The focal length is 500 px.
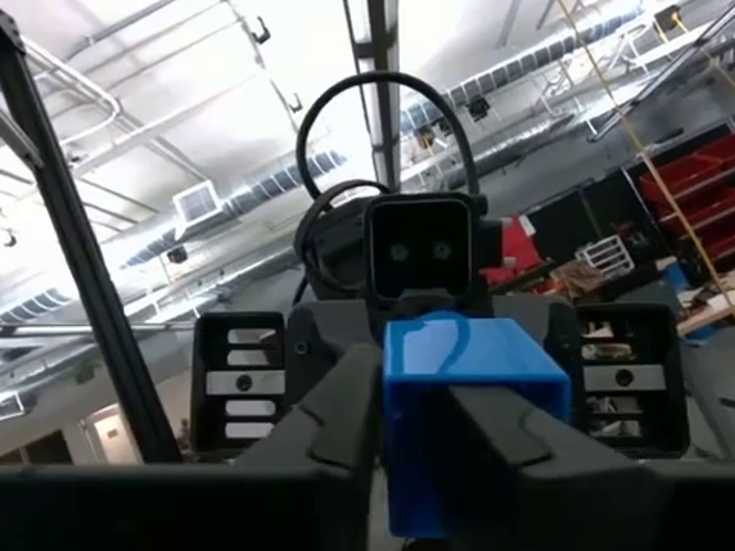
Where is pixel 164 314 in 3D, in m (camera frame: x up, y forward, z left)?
(-0.386, 4.798, 2.014)

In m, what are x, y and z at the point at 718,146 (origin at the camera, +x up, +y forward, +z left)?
(1.143, 4.461, -3.097)

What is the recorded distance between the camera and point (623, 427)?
7.55 inches

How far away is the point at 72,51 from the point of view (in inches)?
95.92

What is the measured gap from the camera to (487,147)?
4.794 m

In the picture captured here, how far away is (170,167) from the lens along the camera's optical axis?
3.603m

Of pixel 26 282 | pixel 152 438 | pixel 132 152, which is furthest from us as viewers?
pixel 26 282

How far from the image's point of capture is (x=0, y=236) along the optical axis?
10.696 feet

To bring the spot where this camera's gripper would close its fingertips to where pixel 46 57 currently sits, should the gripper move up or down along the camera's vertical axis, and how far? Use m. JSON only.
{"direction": "up", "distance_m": 1.086}

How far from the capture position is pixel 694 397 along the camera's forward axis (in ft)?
7.631

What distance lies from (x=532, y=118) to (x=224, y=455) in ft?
17.048

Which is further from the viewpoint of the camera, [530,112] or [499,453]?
[530,112]

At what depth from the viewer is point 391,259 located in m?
0.218

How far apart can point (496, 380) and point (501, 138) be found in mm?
5073

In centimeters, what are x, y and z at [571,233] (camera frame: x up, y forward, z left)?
(40.2, 478.7, -194.4)

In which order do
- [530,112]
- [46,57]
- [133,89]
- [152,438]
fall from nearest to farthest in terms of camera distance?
[152,438], [46,57], [133,89], [530,112]

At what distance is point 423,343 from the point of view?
100 millimetres

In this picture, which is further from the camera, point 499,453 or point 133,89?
point 133,89

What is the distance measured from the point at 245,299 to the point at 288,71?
2.463 metres

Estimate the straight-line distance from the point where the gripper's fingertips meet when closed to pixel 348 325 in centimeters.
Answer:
6.7

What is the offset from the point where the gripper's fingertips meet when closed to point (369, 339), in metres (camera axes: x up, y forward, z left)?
(-0.003, 0.061, 0.005)

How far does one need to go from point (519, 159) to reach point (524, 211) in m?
0.545

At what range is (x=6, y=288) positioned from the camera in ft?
12.301

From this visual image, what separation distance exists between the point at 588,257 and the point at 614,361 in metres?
4.778

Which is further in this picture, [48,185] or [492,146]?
[492,146]

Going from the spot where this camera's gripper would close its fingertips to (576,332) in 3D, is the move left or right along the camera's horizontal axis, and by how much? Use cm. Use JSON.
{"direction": "right", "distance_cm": 6.7}

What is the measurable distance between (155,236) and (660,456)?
4226 millimetres
